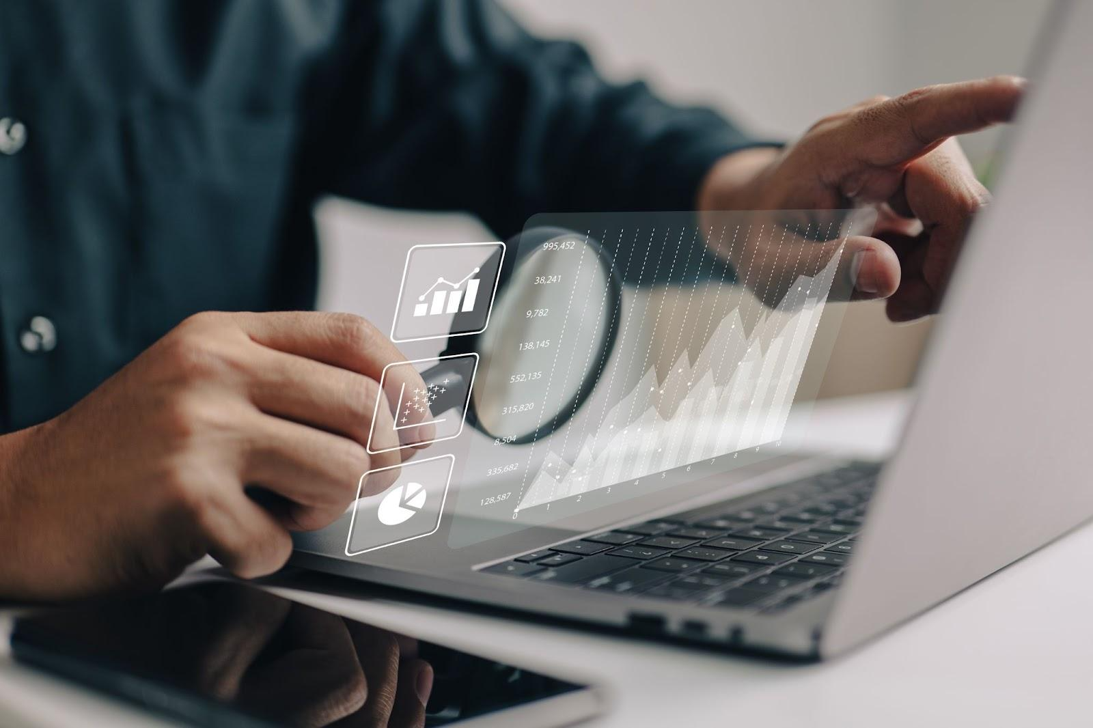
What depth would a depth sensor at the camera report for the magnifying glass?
Maybe 44 centimetres.

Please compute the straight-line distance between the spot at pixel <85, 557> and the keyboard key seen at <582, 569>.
Around 18 centimetres.

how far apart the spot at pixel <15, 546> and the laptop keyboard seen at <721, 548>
Approximately 26 centimetres.

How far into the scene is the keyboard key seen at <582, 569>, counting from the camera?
The keyboard key seen at <582, 569> sits about 44 centimetres away.

